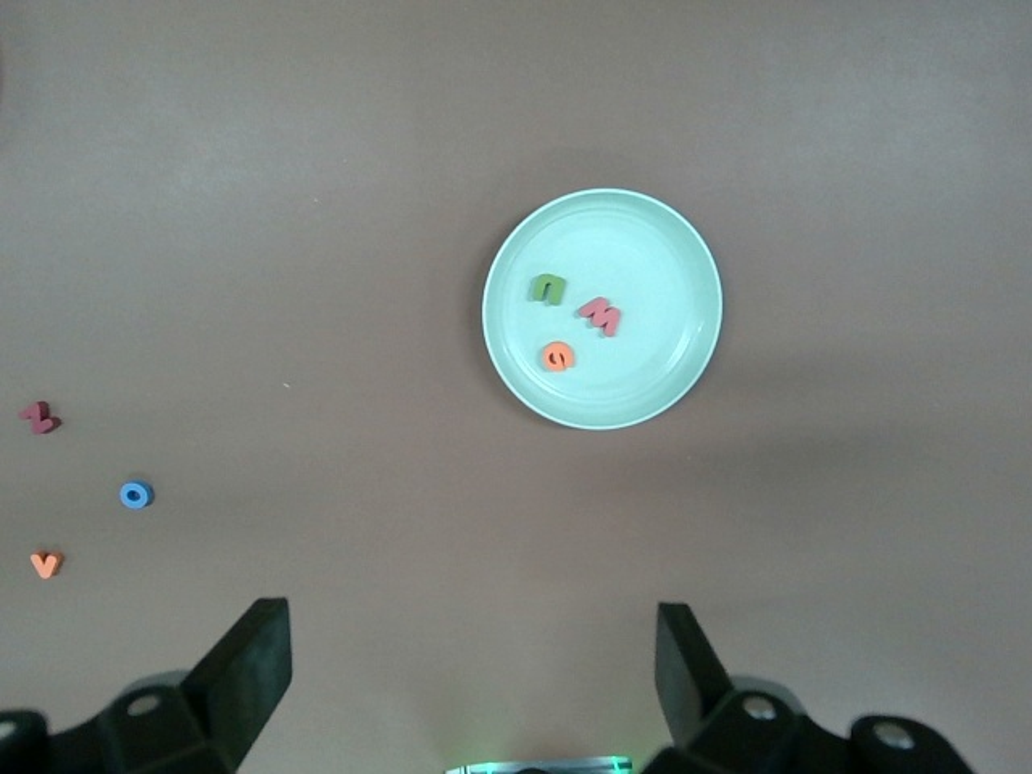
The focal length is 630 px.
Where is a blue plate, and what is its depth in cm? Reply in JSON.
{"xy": [607, 274], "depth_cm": 52.5}
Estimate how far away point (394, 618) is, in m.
0.604
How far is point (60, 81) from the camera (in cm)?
48.4
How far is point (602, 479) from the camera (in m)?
0.576
